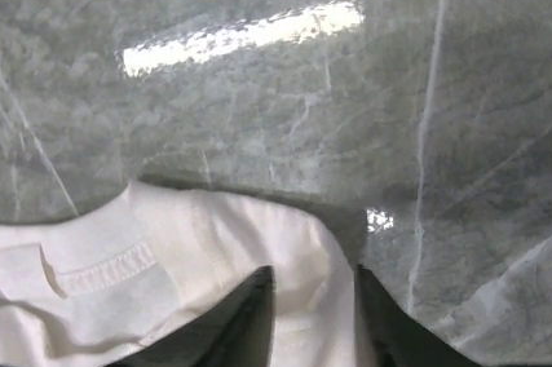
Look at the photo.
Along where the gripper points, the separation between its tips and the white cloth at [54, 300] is 1.2 in.
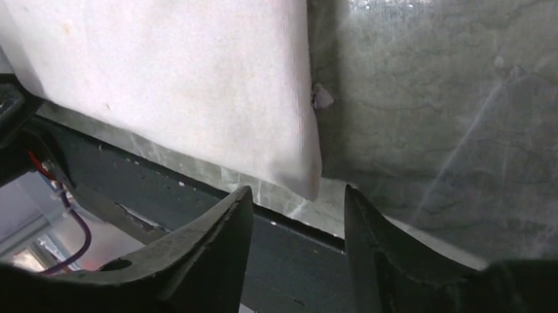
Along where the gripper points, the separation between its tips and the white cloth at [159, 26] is 1.6 in.
